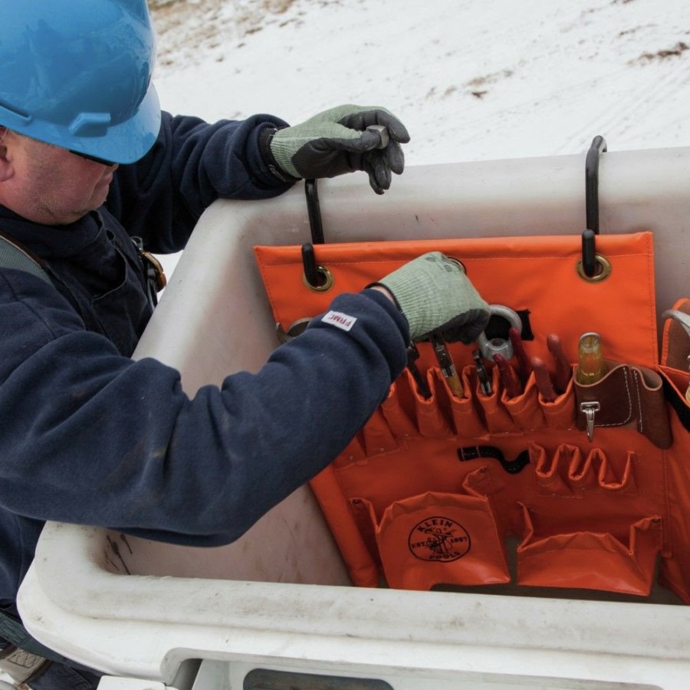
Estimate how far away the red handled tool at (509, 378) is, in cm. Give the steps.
Edge pixels: (497, 353), (512, 397)
Real size parallel to the image plane: about 6.8 cm
Size in pixels = sqrt((512 - 497)^2 + (397 - 353)^2) = 46 px
Focal length: about 760 px
Depth = focal length * real size / size in pixels = 760 * 6.8 / 46 = 112.3 cm
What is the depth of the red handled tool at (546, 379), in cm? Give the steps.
Edge pixels: (535, 357), (551, 401)
Real size parallel to the image plane: about 6.7 cm
Size in pixels = sqrt((551 - 535)^2 + (401 - 357)^2) = 47 px
Depth = focal length * real size / size in pixels = 760 * 6.7 / 47 = 108.3 cm
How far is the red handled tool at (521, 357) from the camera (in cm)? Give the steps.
Edge pixels: (510, 324), (524, 387)
Real size parallel to the image plane: about 9.5 cm
Size in pixels = sqrt((524 - 510)^2 + (387 - 324)^2) = 65 px
Depth = focal length * real size / size in pixels = 760 * 9.5 / 65 = 111.1 cm
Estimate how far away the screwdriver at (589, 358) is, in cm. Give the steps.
Edge pixels: (593, 332), (590, 385)
Real size parallel to the image plane: about 7.4 cm
Size in pixels = sqrt((593 - 590)^2 + (385 - 332)^2) = 53 px
Depth = focal length * real size / size in pixels = 760 * 7.4 / 53 = 106.1 cm
